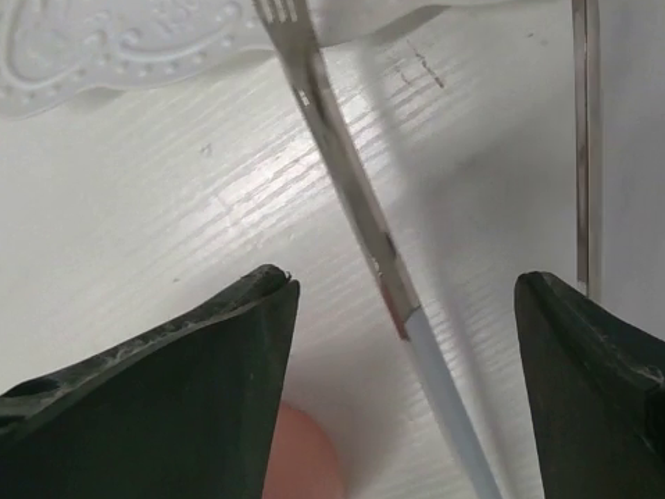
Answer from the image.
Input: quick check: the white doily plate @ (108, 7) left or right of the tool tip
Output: Left
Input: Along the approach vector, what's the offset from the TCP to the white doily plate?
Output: Roughly 95 millimetres
